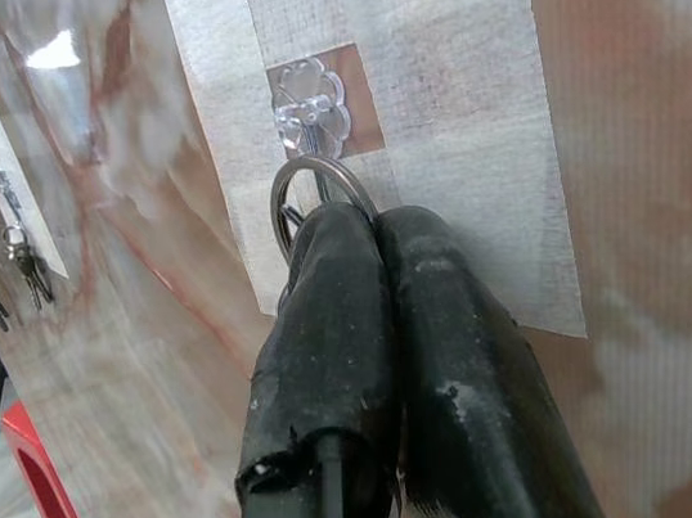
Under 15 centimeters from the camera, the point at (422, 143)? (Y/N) Y
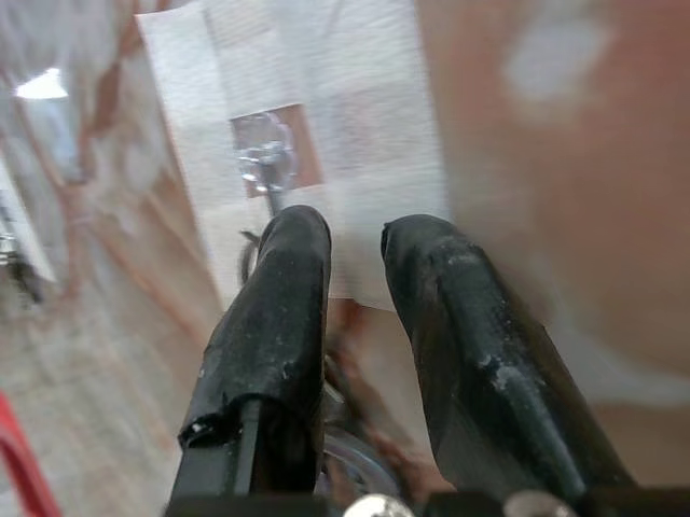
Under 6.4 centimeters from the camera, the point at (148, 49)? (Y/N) N
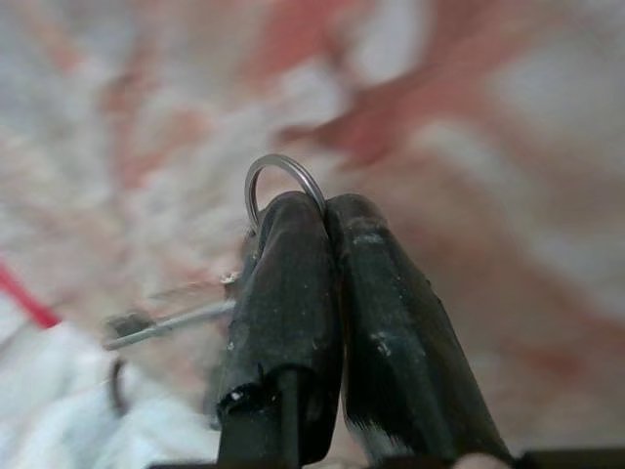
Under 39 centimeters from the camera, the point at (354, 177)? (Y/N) Y
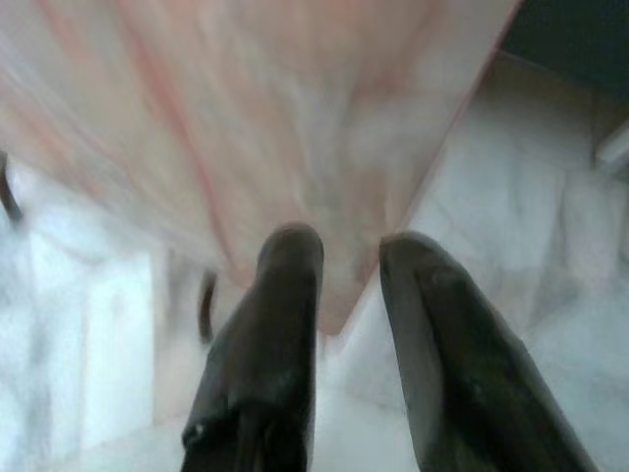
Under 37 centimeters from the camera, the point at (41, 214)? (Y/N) N
